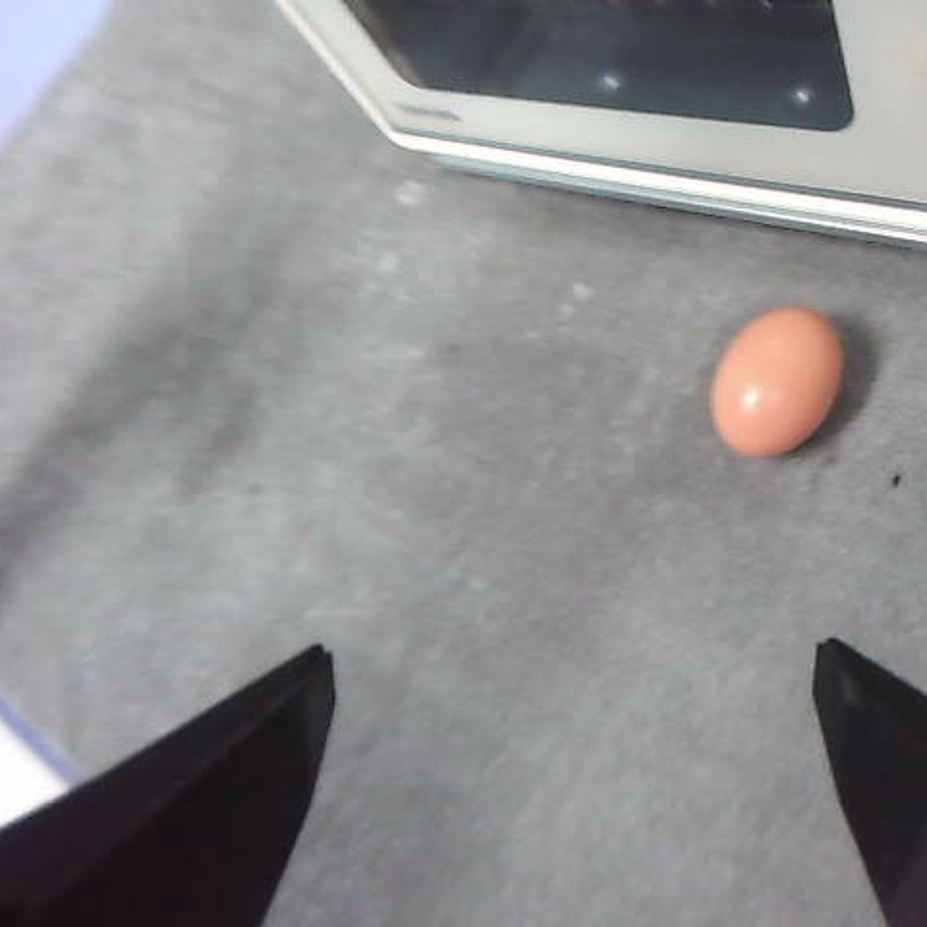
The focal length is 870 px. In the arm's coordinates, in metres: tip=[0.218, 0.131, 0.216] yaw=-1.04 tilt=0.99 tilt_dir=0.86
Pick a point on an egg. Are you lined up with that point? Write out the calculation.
Egg: pixel (779, 371)
Where the gripper would land if lowered vertically: (843, 844)
Gap right in the picture: about 0.010 m (measured in the arm's xy plane; from this camera angle, the point appears left of the landing spot)
Gap up in the picture: about 0.149 m
Picture right, in the arm's axes = (cos(yaw), sin(yaw)) = (cos(-1.04), sin(-1.04)) = (0.506, -0.862)
Picture up, in the arm's axes = (-sin(yaw), cos(yaw)) = (0.862, 0.506)
Move = gap right * picture right + gap up * picture up = 0.010 * (0.506, -0.862) + 0.149 * (0.862, 0.506) = (0.133, 0.067) m
Target = tip + move = (0.218, 0.131) + (0.133, 0.067) = (0.351, 0.198) m
Distance to move = sqrt(0.133^2 + 0.067^2) = 0.149 m
Lined up (within 0.02 m)? 0.149 >= 0.02, so no
